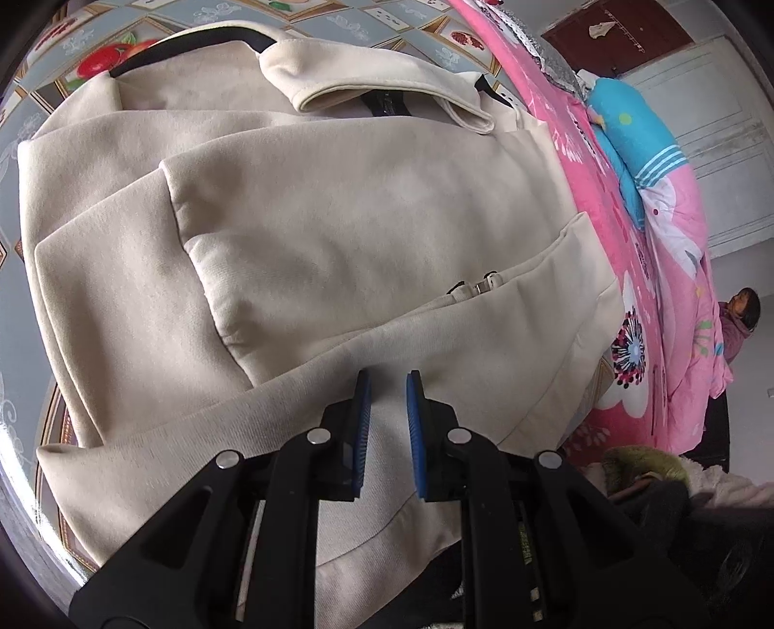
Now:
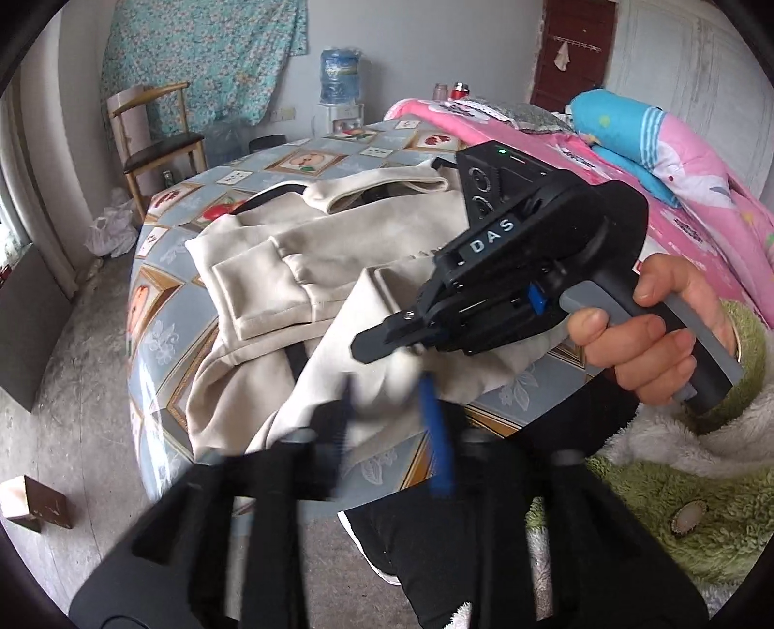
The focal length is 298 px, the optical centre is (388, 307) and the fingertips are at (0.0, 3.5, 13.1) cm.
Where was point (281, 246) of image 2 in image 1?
[184, 195]
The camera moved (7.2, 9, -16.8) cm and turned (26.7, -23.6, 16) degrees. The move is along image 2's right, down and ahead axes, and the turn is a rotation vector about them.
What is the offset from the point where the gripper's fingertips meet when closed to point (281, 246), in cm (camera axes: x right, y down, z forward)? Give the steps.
Same point in image 1: (184, 195)
Lens distortion: large, but it mostly cancels out here
Corrected for the turn = (184, 195) rotated by (-26.7, 23.6, -16) degrees = (334, 379)
Parallax in y = 379 - 246 = 133 px
Pixels from centre = 379 - 307 = 72 px
Depth = (focal length × move down - pixels from centre × move ahead) / parallax = (298 × 9 - 72 × (-16.8)) / 133 = (2682 - (-1209.6)) / 133 = 3891.6 / 133 = 29.3 cm
Right of the camera ≈ -11.2 cm
Down from the camera ≈ -6.4 cm
Offset = (right, down, depth) - fingertips = (-11.2, -6.4, 29.3) - (0.0, 3.5, 13.1) = (-11.2, -9.9, 16.2) cm
Between the fingers? no
